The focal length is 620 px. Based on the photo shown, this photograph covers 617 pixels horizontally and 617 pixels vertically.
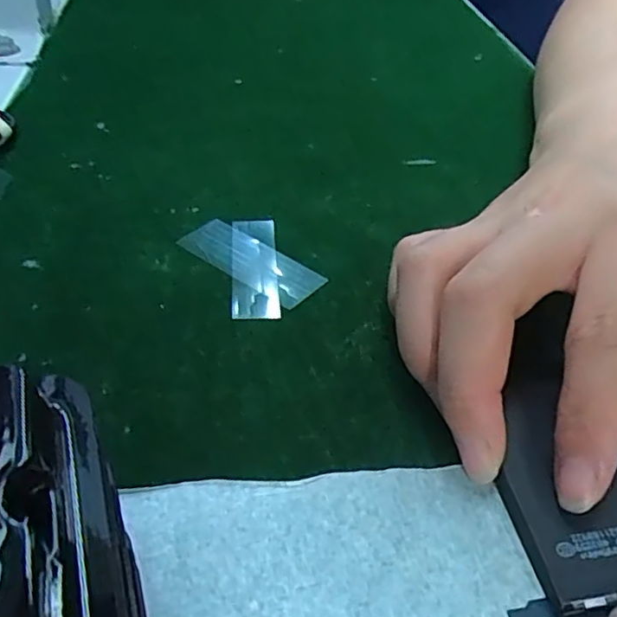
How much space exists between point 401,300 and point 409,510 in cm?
5.7

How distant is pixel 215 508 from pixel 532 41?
2.565 ft

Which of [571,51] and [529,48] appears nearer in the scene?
[571,51]

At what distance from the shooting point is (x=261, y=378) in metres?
0.184

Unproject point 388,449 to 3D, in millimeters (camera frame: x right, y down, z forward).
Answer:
(22, 38, 167)

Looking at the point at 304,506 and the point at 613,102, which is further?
the point at 613,102

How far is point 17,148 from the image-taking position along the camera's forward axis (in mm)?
268

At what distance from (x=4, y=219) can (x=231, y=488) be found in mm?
149

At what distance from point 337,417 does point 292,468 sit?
0.073 ft

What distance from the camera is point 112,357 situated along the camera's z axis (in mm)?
186

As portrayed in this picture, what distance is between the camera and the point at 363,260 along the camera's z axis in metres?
0.230

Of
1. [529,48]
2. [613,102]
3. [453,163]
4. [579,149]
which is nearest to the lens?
[579,149]

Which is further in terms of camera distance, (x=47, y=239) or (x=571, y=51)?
(x=571, y=51)

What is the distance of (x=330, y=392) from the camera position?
0.182 meters

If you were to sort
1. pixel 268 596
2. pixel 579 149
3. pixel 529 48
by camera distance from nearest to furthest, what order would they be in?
pixel 268 596, pixel 579 149, pixel 529 48

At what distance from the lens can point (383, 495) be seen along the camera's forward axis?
15.6cm

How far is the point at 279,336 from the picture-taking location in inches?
7.78

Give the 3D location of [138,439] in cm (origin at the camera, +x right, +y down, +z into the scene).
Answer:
(-4.6, 3.5, 16.6)

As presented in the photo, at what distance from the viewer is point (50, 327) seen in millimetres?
196

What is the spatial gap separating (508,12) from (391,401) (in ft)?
2.334

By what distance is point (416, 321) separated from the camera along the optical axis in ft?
0.563

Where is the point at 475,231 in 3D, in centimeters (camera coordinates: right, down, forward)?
(5.0, -2.3, 18.4)

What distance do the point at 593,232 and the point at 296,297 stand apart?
93mm
